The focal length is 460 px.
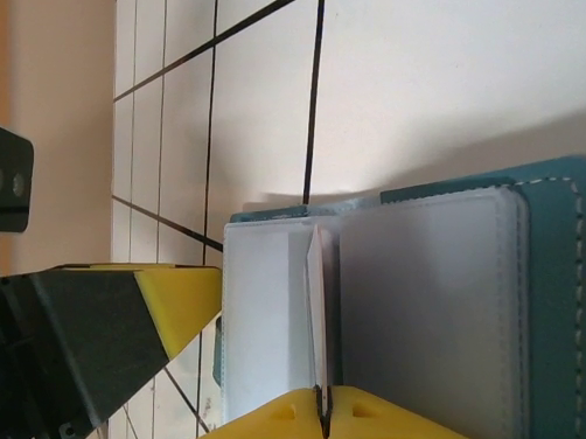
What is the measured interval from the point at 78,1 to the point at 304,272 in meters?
0.56

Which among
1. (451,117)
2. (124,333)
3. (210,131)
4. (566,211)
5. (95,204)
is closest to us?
(566,211)

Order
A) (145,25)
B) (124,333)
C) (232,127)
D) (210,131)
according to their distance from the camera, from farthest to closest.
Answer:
(145,25) > (210,131) > (232,127) > (124,333)

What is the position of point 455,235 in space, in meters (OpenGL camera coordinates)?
(0.030, -0.003, -0.083)

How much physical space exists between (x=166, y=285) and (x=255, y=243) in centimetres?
4.6

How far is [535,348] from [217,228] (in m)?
0.18

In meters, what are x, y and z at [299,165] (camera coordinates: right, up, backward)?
(0.002, 0.019, -0.162)

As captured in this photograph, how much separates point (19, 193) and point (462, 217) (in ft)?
0.65

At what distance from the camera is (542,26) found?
8.5cm

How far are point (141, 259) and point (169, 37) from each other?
6.81 inches

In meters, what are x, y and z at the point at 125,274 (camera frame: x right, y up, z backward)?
(-0.060, -0.020, -0.169)

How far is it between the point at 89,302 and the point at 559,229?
0.500 feet

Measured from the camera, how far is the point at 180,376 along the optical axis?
0.28 m

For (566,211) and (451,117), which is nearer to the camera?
(566,211)

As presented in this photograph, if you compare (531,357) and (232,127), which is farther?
(232,127)

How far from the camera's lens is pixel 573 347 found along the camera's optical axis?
0.212 ft

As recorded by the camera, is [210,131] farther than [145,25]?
No

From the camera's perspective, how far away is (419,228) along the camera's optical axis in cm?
9.1

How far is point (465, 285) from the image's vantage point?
8.0cm

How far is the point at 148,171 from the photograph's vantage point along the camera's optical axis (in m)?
0.36

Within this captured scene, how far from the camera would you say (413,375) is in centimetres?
9.0

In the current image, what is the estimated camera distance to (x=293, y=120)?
6.53 inches

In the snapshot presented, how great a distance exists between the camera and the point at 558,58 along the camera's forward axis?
0.08 meters
